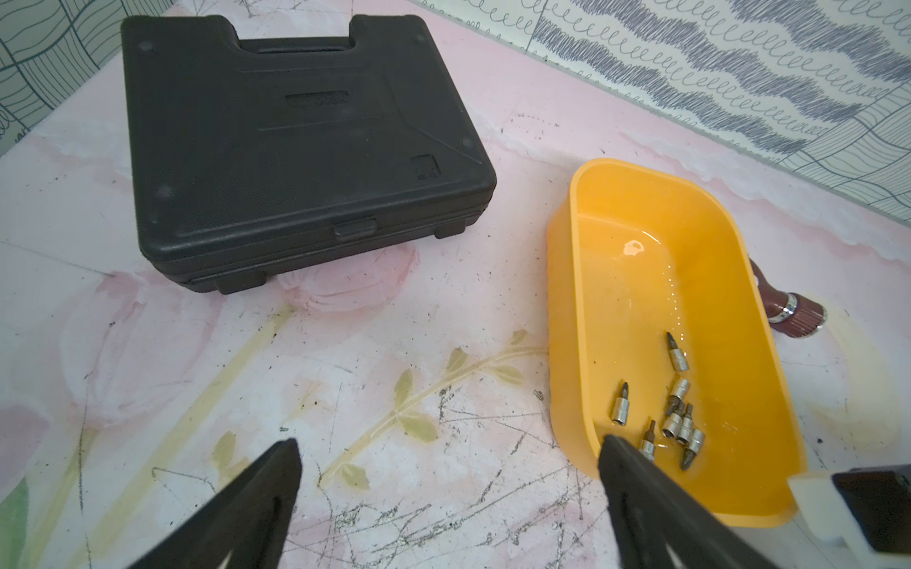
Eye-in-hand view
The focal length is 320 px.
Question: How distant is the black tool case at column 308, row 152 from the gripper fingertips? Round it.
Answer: It's 20 cm.

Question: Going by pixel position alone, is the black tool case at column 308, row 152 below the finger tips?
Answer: No.

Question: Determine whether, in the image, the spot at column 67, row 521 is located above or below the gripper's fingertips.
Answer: In the image, the spot at column 67, row 521 is below the gripper's fingertips.

